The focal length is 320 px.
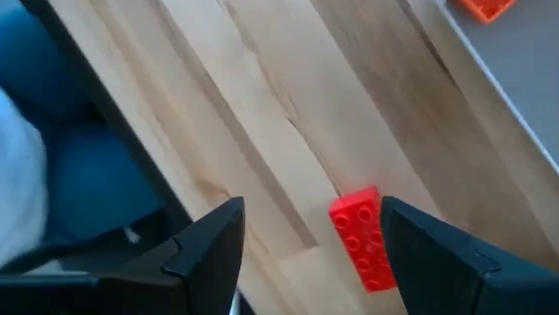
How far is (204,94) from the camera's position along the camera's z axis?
0.795ft

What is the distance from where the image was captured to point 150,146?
11.00 inches

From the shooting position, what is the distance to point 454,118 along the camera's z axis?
0.181 meters

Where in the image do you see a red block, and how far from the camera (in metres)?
(364, 237), 0.202 metres

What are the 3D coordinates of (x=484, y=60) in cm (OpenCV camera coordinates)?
(10.8, -5.2, 16.7)

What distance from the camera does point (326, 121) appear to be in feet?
0.693

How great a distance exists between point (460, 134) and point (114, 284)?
7.51 inches

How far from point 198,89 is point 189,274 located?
0.201 meters

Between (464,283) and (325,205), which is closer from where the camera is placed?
(464,283)

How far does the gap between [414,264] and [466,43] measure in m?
0.139

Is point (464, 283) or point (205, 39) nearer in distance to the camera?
point (464, 283)

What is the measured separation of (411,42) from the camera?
0.584ft

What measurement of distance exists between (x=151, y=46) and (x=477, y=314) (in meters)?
0.260

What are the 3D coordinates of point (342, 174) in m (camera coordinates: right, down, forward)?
(0.042, 0.011, 0.218)

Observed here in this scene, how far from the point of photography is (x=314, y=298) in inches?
10.11

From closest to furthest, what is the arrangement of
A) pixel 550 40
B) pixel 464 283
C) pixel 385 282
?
pixel 464 283, pixel 550 40, pixel 385 282

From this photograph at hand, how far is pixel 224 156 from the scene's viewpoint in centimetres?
25.1

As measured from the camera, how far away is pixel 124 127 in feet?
0.935
